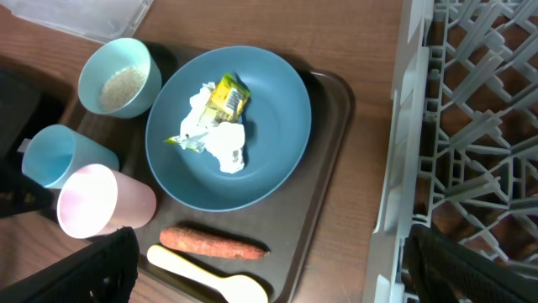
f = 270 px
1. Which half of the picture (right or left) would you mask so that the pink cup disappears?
left
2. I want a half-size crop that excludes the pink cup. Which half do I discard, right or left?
left
